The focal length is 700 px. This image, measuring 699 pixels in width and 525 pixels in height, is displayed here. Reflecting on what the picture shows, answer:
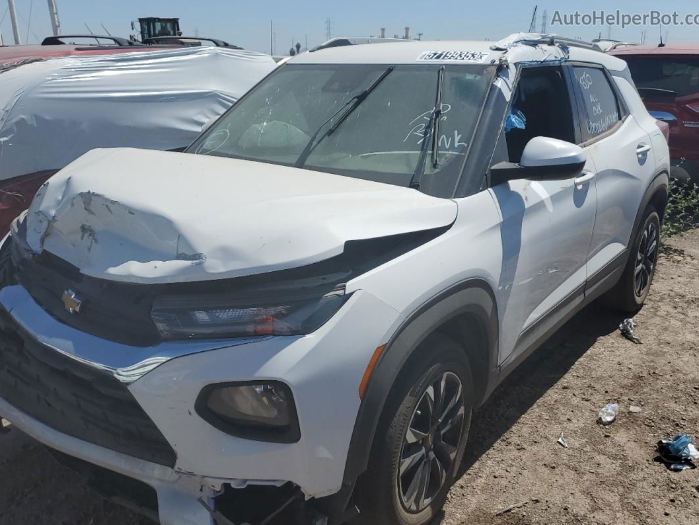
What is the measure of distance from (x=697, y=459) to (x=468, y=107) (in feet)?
6.74

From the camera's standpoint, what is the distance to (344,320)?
2.12 m

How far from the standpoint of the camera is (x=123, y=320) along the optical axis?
2.22 m

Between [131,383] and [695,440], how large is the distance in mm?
2943

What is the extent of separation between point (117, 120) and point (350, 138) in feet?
9.52

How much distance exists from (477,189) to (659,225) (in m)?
2.93

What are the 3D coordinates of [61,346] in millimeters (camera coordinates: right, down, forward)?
(-924, 270, 2214)

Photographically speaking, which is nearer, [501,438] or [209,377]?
[209,377]

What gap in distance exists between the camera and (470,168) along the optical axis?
291 centimetres

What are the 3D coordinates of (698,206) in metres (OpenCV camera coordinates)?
(4.27, -0.68, 8.59)

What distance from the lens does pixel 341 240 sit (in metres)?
2.21

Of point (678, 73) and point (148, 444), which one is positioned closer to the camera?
point (148, 444)

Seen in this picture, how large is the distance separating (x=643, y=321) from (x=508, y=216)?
272 centimetres

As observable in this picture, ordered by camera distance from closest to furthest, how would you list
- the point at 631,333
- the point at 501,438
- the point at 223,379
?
the point at 223,379 < the point at 501,438 < the point at 631,333

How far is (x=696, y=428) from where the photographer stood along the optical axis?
371 centimetres

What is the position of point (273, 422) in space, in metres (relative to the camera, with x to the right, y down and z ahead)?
(-0.22, 0.47, 2.03)

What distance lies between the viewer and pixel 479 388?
299 cm

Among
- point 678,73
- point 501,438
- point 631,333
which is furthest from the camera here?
point 678,73

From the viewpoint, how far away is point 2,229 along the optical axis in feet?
15.2

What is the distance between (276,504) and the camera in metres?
2.14

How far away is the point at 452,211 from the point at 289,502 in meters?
1.23

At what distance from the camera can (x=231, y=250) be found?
6.97 feet
